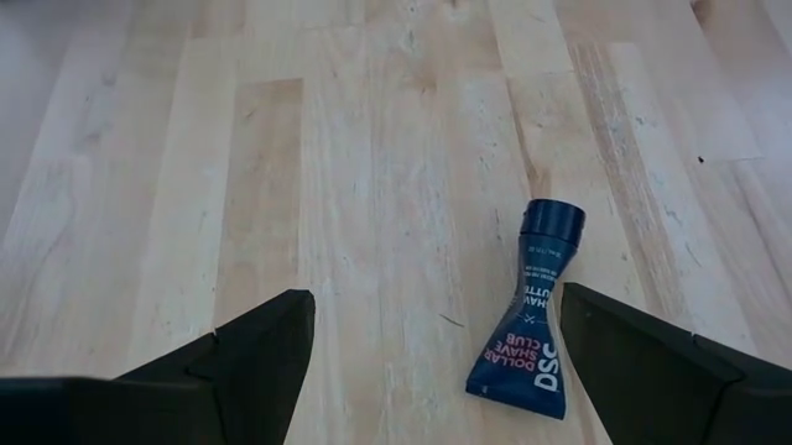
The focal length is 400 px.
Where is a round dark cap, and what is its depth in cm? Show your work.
Location: (553, 218)
Endpoints: (524, 213), (582, 227)
Apparent span = √((582 - 524)² + (227 - 213)²) = 60 px
Actual span ≈ 2.8 cm
Distance = focal length × actual span / apparent span = 400 × 2.8 / 60 = 18.7 cm
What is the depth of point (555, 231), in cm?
19.1
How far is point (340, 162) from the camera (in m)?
0.257
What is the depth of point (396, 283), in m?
0.226
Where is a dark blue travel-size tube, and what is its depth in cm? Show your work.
Location: (515, 377)
Endpoints: (514, 404), (571, 205)
Apparent span = √((571 - 514)² + (404 - 205)²) = 207 px
Actual span ≈ 10.0 cm
Distance = focal length × actual span / apparent span = 400 × 10.0 / 207 = 19.3 cm
